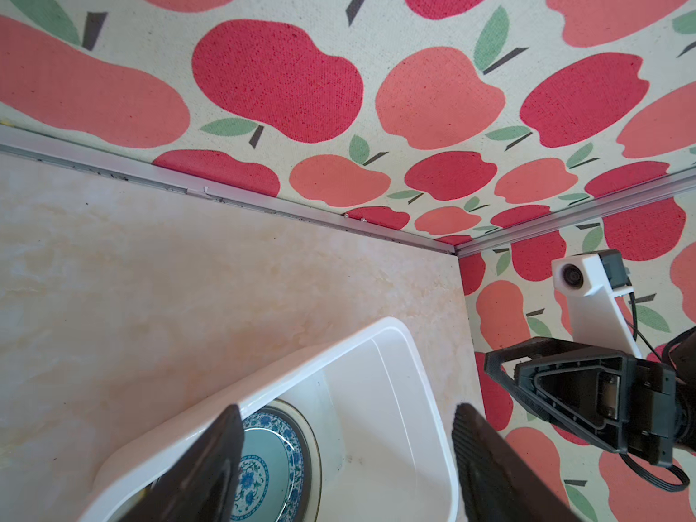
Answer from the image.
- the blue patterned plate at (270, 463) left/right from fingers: 3.6 inches to the left
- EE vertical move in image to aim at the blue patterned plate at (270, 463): down
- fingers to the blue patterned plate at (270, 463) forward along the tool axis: 5.6 inches
